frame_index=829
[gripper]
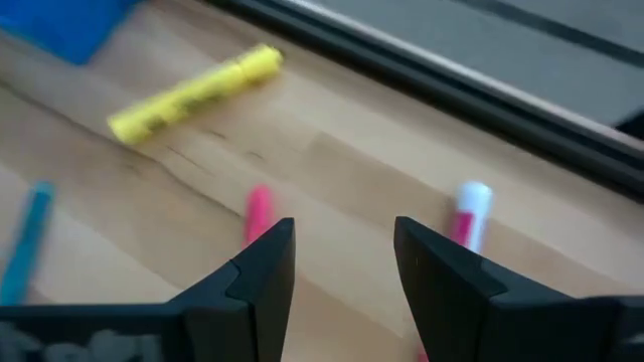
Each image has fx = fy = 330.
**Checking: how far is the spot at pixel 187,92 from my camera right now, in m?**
0.22 meters.

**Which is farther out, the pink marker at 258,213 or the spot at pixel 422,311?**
The pink marker at 258,213.

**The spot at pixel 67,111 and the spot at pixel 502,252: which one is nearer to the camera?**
The spot at pixel 502,252.

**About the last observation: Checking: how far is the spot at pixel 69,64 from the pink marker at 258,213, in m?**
0.19 meters.

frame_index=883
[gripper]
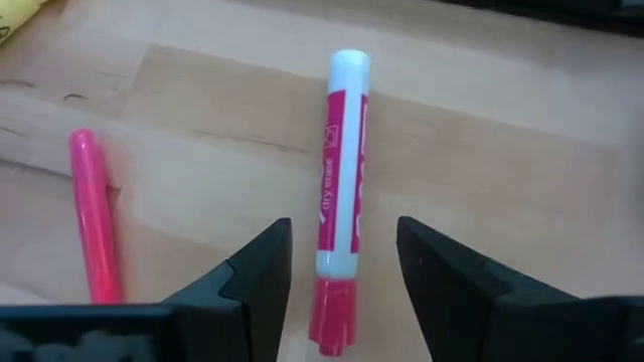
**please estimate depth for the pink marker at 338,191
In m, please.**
0.13 meters.

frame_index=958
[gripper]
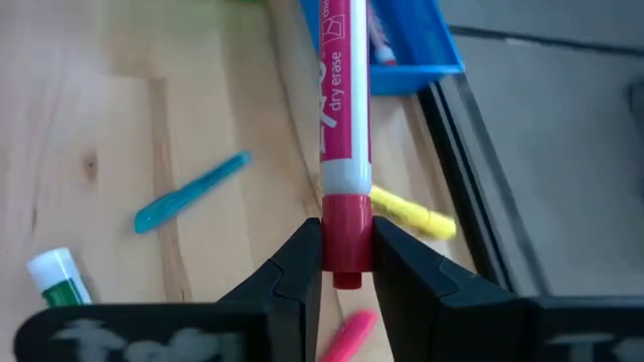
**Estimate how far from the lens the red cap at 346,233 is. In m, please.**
0.10 meters.

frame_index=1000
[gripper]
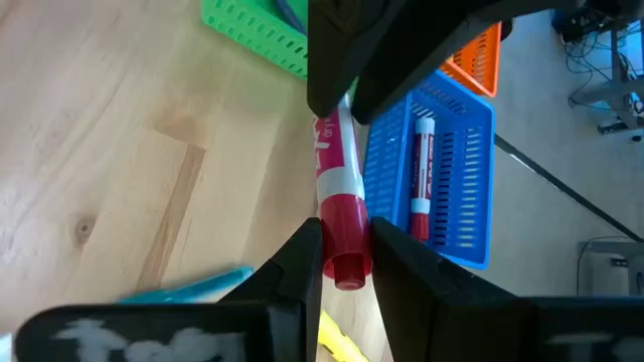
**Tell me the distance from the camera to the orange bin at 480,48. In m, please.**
0.35 meters.

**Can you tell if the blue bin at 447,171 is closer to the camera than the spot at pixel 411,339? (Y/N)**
N.

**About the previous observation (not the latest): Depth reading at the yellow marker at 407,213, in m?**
0.26 meters.

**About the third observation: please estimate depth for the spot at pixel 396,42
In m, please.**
0.33 meters.

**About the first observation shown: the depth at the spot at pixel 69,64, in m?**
0.25 meters.

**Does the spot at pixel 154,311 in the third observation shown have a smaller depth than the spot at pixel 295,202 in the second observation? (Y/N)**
Y.

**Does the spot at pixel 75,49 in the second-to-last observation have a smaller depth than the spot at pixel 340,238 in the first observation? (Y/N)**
N.

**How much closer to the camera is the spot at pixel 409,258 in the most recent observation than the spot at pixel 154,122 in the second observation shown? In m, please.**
0.08 meters.

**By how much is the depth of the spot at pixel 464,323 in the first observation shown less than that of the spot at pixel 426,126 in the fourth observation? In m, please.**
0.25 meters.

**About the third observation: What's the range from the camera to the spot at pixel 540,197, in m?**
1.55 meters.

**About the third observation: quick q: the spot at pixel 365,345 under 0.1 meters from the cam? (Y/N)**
N.

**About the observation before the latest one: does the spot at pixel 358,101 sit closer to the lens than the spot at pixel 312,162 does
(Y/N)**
Y.

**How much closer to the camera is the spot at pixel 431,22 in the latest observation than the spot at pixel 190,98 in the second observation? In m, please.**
0.05 meters.

